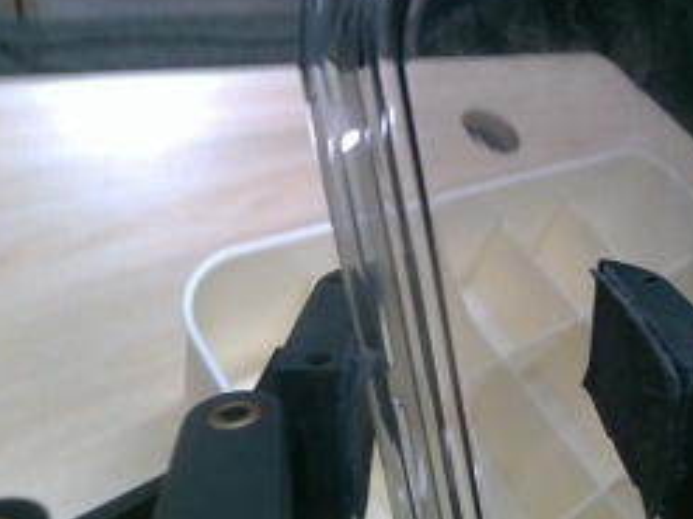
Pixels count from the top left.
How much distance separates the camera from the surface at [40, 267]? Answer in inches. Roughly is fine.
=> 11 in
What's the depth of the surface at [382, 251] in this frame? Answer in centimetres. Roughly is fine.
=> 9 cm
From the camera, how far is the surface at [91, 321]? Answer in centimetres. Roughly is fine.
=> 26 cm
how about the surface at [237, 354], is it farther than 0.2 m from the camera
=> yes
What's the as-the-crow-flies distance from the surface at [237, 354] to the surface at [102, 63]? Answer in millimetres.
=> 1348 mm
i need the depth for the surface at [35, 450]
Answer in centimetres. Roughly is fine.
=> 23 cm
